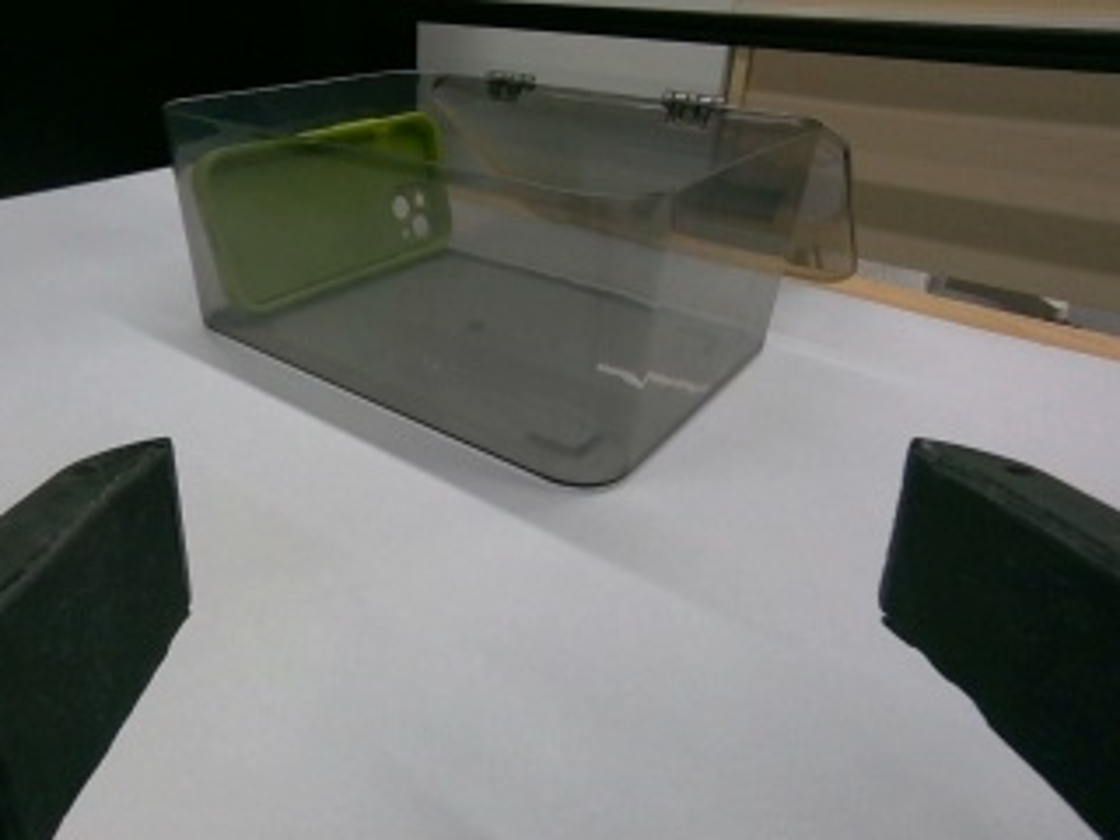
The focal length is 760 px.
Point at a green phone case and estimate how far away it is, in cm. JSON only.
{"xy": [323, 201], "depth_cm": 27.3}
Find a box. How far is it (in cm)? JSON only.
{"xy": [495, 243], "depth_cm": 23.1}
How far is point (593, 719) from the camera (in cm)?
18.1
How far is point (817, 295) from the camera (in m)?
0.410
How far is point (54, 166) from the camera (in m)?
1.216
